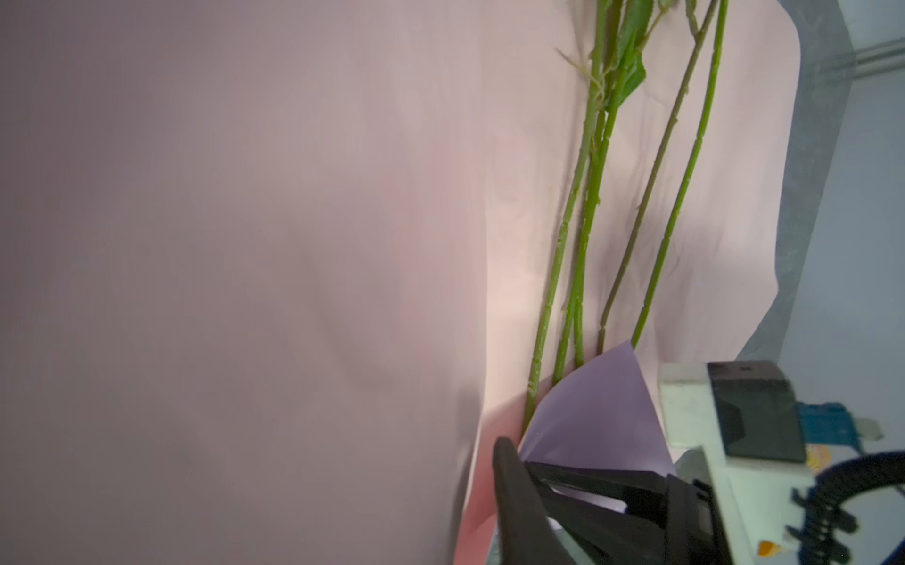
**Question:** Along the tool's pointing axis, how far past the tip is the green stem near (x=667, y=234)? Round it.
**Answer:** ~7 in

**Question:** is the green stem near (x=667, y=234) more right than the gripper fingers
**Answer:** yes

